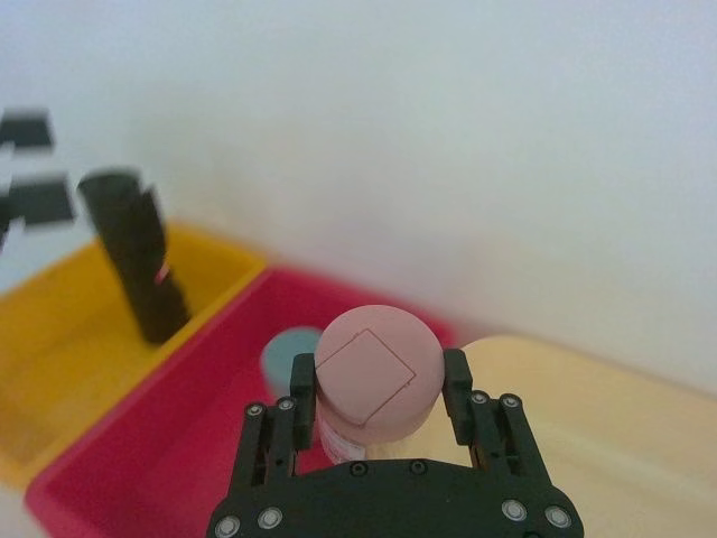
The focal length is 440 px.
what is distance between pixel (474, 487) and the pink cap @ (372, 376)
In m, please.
~0.065 m

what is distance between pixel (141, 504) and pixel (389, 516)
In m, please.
~0.246 m

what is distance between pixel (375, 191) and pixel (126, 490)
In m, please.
~0.275 m

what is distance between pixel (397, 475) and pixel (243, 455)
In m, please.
~0.048 m

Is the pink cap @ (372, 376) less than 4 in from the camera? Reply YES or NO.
NO

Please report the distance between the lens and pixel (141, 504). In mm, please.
~274 mm

